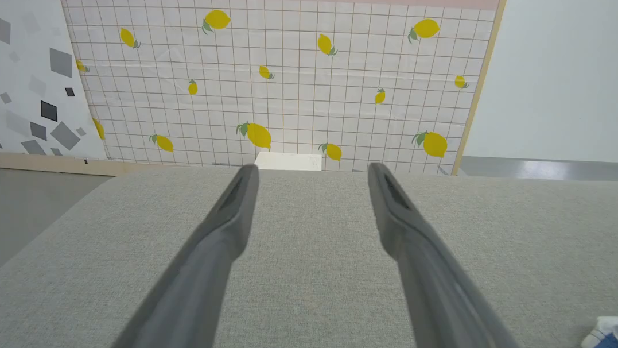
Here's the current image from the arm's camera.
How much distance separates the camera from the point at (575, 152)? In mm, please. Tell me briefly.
The depth is 1135 mm.
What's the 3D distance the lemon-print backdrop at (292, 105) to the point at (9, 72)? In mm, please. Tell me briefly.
Best guess: 967 mm.
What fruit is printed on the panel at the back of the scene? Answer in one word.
Lemon
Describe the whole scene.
Two dark gripper fingers reach over a mostly empty, speckled grey surface. Behind it stands a white panel with a grid of lines and yellow fruit with green leaves, with a panel of grey diamond shapes to the left and a plain pale panel to the right. A small white and blue item is partly visible in the bottom right corner.
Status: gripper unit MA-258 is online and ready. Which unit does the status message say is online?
Unit MA-258
